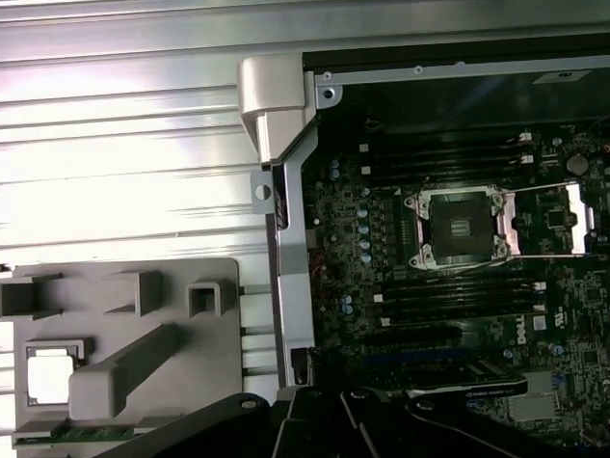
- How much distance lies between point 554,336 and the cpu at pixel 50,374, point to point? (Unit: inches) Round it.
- Around 19 inches.
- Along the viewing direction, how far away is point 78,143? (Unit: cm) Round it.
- Around 37 centimeters.
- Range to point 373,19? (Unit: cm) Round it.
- Around 38 centimeters.
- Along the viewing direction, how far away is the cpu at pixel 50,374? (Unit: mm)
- Around 346 millimeters.
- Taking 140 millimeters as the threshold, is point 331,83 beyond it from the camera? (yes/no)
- Yes.
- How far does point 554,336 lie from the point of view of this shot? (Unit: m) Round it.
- Around 0.35 meters.
